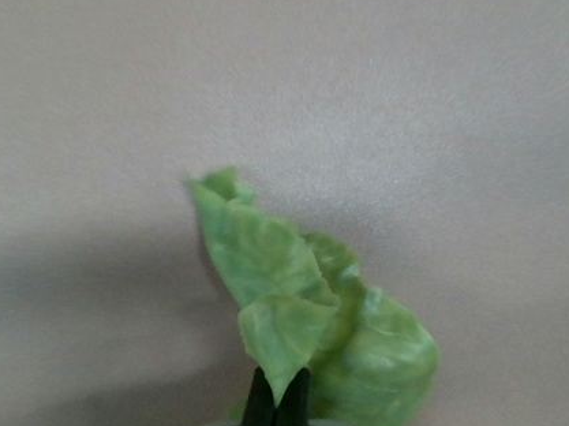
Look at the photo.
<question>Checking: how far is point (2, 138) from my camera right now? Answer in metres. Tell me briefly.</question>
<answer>0.180 meters.</answer>
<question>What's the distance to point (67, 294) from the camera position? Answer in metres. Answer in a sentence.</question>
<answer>The camera is 0.181 meters from point (67, 294).</answer>
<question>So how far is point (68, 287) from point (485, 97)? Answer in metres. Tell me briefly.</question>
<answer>Roughly 0.160 meters.</answer>
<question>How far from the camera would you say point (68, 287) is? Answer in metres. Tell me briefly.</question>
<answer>Roughly 0.181 meters from the viewpoint.</answer>
